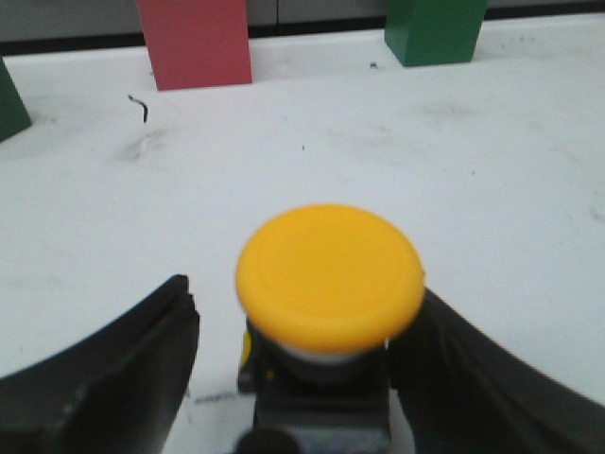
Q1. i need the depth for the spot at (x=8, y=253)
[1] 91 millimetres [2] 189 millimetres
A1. [2]

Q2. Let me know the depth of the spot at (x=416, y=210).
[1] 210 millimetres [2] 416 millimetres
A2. [1]

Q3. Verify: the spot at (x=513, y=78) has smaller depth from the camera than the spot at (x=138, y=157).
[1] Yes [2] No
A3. [2]

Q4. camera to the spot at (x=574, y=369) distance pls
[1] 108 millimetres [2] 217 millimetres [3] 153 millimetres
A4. [3]

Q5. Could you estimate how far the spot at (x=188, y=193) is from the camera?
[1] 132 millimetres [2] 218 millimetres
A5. [2]

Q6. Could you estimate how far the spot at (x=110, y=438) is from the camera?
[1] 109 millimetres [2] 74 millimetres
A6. [2]

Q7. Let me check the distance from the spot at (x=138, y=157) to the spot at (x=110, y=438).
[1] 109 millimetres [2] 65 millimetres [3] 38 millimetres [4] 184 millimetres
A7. [4]

